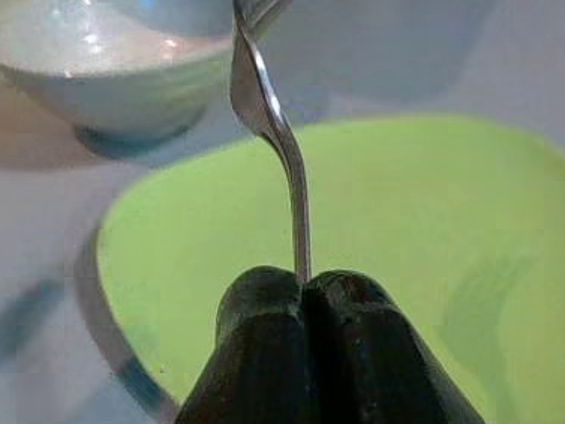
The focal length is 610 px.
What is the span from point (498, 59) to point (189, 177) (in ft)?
0.796

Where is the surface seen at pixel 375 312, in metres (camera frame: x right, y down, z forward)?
(0.012, 0.013, 0.077)

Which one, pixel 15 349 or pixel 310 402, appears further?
pixel 15 349

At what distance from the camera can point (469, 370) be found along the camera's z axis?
20.8 cm

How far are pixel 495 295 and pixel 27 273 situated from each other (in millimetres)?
200

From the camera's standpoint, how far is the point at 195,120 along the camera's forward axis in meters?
0.371

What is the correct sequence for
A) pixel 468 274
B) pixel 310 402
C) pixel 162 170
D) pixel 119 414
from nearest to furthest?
pixel 310 402 → pixel 119 414 → pixel 468 274 → pixel 162 170

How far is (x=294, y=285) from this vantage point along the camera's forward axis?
0.094 m

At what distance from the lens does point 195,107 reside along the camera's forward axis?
335 millimetres

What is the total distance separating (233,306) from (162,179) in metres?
0.220

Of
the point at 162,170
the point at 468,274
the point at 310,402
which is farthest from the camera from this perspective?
the point at 162,170

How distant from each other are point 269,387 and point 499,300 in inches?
7.49

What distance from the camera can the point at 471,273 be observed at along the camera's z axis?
0.246m

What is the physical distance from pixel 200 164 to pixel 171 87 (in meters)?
0.040

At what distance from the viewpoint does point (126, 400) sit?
0.211m

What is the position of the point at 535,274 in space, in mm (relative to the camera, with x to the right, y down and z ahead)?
(99, 25, 241)

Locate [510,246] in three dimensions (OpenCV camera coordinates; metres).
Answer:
(0.095, 0.015, 0.256)

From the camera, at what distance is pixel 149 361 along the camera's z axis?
0.699 feet

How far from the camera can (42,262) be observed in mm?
274

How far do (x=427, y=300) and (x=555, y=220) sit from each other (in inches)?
2.76

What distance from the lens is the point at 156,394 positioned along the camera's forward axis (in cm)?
21.3

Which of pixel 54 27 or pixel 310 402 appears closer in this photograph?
pixel 310 402

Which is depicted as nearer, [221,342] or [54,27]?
[221,342]
